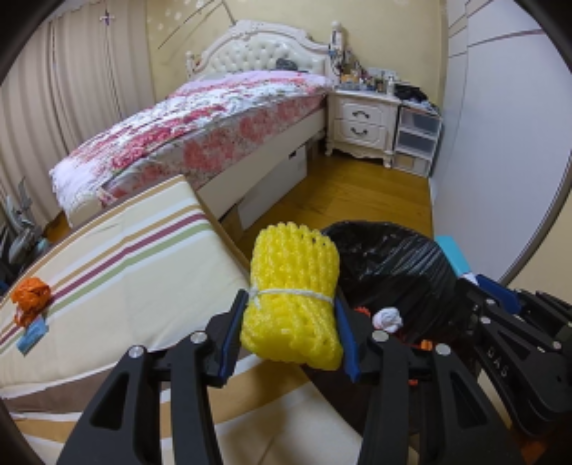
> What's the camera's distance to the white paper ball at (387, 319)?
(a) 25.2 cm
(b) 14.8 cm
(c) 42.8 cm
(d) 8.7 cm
a
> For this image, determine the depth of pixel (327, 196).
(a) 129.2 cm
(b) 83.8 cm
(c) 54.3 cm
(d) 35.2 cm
a
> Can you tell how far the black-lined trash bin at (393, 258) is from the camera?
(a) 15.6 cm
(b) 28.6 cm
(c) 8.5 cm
b
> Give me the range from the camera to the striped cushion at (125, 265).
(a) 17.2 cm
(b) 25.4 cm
a
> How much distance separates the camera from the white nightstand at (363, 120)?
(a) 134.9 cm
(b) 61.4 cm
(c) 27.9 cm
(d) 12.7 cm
a
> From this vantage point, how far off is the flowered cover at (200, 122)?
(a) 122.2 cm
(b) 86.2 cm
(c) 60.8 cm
c
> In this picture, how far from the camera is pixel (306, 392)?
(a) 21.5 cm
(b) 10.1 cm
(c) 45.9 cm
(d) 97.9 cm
b
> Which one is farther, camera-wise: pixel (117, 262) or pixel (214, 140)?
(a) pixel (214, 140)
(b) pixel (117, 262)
a
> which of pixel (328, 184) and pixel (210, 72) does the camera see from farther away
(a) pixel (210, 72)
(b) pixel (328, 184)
a
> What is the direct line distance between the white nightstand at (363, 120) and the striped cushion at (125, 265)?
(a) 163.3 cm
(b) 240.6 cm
a
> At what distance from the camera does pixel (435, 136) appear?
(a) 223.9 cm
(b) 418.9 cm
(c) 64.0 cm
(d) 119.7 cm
d
